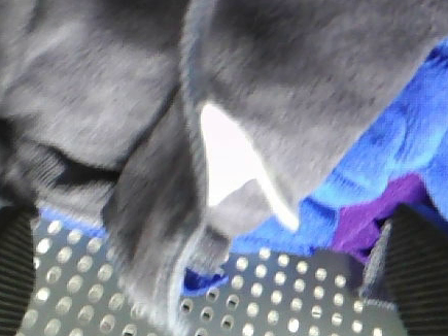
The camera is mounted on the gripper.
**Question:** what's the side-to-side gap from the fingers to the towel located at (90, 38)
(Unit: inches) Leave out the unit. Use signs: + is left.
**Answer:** 1.4

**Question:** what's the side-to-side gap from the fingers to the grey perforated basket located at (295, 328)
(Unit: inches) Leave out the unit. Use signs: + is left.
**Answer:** -1.7

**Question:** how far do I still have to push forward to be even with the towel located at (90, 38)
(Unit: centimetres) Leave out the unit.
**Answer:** 4.8

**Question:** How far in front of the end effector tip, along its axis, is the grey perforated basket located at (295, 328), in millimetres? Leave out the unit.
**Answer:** 90

